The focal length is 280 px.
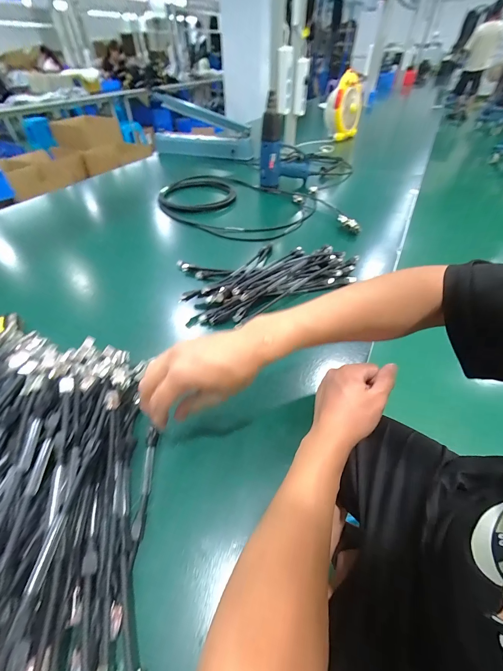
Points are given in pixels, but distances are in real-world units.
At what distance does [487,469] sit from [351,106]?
6.192 ft

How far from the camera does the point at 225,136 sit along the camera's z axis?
1.363 meters

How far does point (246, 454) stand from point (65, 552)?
7.97 inches

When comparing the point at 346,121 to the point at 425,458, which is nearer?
the point at 425,458

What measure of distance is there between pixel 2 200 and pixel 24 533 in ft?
8.070

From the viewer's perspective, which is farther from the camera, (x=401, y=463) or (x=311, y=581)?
(x=401, y=463)

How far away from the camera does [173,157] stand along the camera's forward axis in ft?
4.828

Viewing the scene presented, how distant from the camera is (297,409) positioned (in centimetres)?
40.7

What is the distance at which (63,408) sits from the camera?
12.19 inches

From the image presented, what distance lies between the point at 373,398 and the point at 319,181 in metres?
1.011

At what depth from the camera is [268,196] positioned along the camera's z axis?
1028 mm

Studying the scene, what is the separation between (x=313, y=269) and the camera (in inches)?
24.42

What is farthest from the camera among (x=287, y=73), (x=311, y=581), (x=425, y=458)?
(x=287, y=73)

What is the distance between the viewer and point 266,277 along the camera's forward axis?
0.591 meters

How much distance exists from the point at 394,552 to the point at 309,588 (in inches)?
12.83

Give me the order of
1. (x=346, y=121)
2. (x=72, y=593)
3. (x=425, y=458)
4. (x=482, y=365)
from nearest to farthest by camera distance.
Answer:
1. (x=72, y=593)
2. (x=482, y=365)
3. (x=425, y=458)
4. (x=346, y=121)

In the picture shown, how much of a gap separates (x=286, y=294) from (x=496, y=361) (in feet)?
1.136

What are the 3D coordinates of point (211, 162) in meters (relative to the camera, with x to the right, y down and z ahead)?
(-0.196, -0.851, 1.363)

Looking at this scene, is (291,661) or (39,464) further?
(39,464)

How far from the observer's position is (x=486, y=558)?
11.08 inches

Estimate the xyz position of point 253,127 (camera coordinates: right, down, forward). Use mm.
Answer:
(12, -979, 1306)

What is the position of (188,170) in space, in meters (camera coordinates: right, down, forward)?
(-0.340, -0.898, 1.511)

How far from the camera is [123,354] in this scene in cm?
44.6
